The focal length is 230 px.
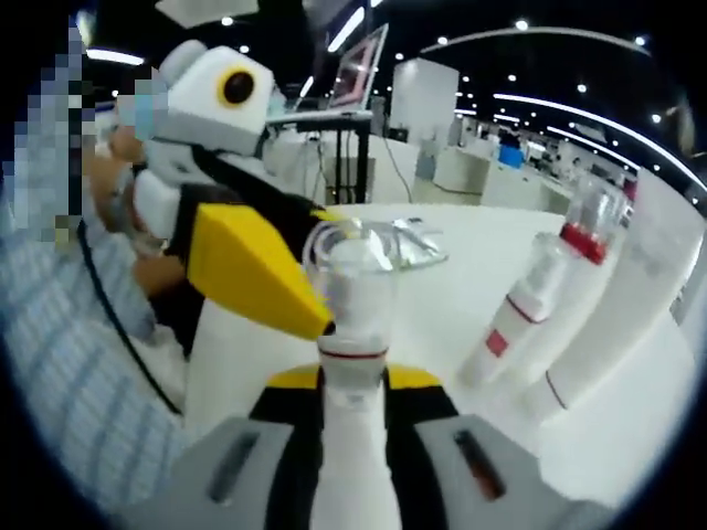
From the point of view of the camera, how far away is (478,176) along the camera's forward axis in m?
2.988

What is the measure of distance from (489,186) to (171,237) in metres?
3.000

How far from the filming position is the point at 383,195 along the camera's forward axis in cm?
202.2

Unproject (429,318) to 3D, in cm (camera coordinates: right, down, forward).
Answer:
(7.3, 5.3, 21.4)

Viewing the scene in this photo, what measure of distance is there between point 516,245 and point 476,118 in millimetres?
5244

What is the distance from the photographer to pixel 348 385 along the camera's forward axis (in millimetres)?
101

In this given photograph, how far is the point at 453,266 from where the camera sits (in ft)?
0.971

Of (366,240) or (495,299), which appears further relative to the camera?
(495,299)

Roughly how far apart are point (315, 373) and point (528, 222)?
0.721m

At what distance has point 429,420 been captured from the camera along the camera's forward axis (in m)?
0.064

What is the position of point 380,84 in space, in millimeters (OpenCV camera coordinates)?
(527, -3611, 3596)

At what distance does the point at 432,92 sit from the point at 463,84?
151.5 centimetres

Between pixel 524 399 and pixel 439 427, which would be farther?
pixel 524 399

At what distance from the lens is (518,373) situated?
155 millimetres

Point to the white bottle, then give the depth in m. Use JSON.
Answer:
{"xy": [351, 442], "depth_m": 0.115}

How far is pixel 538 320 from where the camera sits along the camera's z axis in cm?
9.4

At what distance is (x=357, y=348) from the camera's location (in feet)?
0.278

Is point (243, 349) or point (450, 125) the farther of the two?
point (450, 125)
